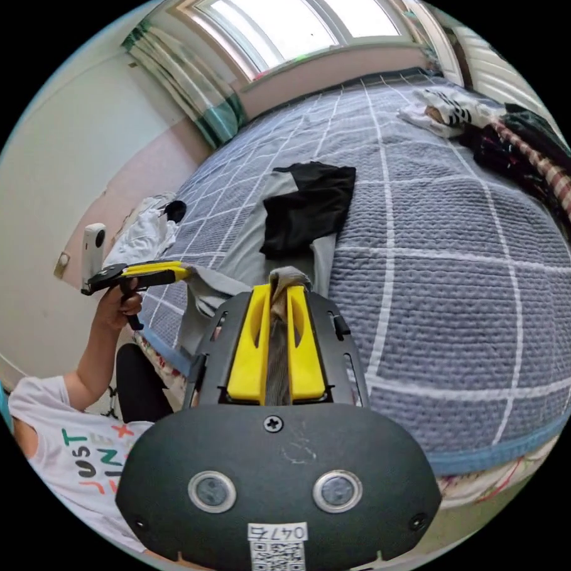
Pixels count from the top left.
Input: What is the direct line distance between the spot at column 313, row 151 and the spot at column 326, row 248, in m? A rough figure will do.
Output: approx. 0.41 metres
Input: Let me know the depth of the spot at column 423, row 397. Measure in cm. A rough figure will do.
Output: approx. 12 centimetres
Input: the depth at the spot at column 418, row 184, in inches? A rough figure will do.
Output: approx. 9 inches
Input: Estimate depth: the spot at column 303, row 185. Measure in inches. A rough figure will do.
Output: approx. 14 inches
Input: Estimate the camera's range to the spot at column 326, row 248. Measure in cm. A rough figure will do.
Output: approx. 25 centimetres
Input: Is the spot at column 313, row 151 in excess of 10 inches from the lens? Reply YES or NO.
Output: YES
